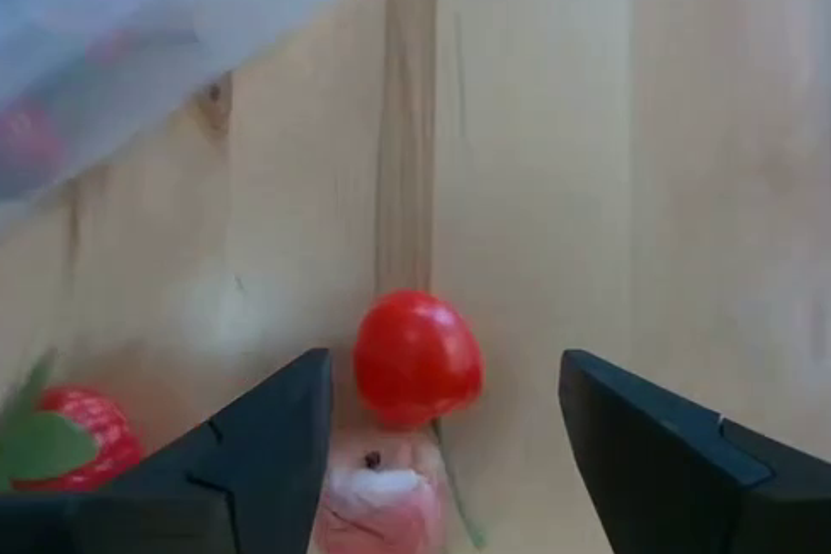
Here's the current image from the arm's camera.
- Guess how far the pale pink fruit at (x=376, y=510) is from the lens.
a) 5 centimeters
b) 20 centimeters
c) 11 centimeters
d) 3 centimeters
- c
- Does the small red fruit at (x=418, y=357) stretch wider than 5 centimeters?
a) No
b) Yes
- a
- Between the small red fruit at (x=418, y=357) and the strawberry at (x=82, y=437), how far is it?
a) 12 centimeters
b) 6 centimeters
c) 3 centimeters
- b
